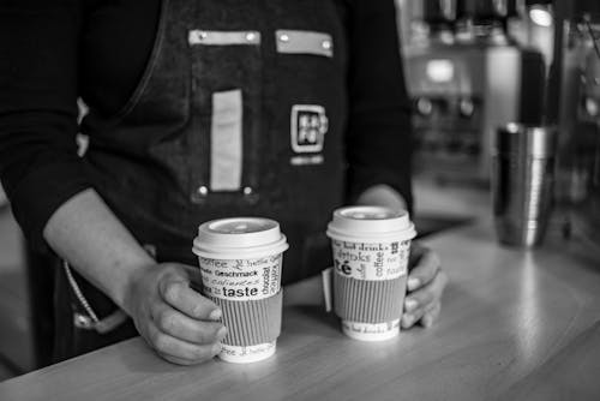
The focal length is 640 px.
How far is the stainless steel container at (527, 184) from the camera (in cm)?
117.4
